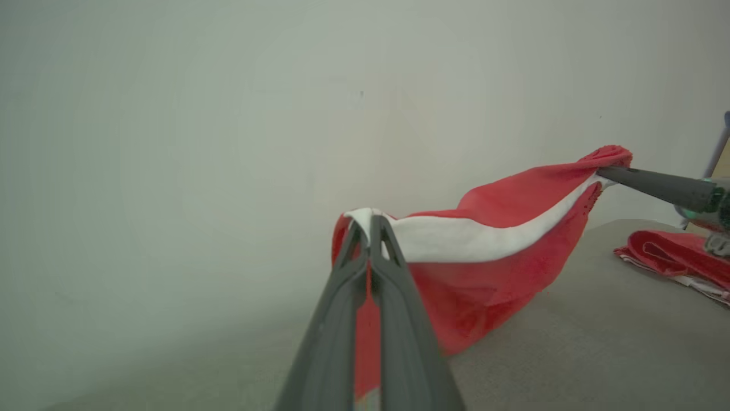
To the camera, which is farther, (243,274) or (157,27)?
(243,274)

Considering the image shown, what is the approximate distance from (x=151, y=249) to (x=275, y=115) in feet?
0.689

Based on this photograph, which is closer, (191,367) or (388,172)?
(191,367)

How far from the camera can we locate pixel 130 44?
0.252m

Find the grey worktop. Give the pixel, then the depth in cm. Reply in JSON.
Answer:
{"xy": [571, 354], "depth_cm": 24.9}

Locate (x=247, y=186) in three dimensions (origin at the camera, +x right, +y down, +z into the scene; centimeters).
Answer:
(-14.0, -1.2, 33.9)

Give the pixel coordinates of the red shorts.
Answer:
[479, 297]

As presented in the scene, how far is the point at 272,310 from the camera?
0.408 metres

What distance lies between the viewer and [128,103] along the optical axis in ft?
0.871

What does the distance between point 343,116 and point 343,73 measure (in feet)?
0.171

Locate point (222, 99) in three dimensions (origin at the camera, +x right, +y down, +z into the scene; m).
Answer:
(-0.151, -0.106, 0.299)

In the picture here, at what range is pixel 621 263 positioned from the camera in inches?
15.68

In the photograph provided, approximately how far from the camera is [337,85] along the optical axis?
0.347 m

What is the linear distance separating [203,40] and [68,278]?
29.6 cm

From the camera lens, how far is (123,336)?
0.329m

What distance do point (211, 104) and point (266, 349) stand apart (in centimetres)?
25.9

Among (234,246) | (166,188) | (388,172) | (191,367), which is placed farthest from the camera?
(388,172)

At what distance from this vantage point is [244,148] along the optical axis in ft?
1.064

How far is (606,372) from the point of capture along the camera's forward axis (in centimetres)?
23.0
